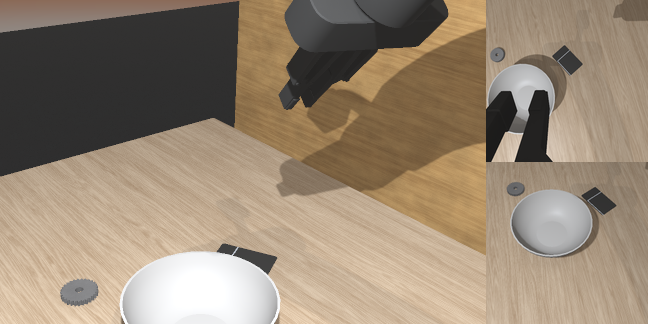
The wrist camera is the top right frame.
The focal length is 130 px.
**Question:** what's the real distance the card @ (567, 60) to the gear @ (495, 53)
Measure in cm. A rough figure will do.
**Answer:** about 24 cm

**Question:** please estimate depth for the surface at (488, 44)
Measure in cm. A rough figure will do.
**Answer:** about 42 cm

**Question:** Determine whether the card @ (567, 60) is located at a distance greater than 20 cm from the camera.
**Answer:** yep

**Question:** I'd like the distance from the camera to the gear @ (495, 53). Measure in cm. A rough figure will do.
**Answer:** about 40 cm

